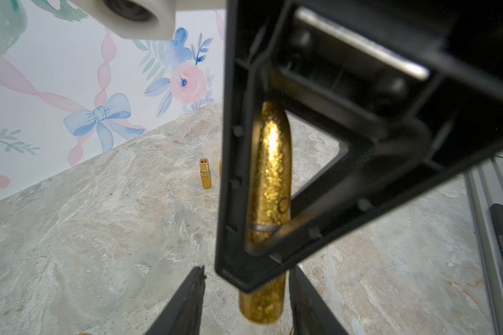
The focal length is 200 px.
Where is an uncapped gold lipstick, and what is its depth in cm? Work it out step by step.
Location: (205, 173)
Edge pixels: (203, 158), (207, 188)
Size in pixels = √((207 - 203)² + (188 - 158)²) = 30 px
Actual size ≈ 5.9 cm
Depth = focal length × actual size / size in pixels = 200 × 5.9 / 30 = 39.3 cm
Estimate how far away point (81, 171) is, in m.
0.429
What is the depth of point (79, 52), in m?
0.406
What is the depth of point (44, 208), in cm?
35.3
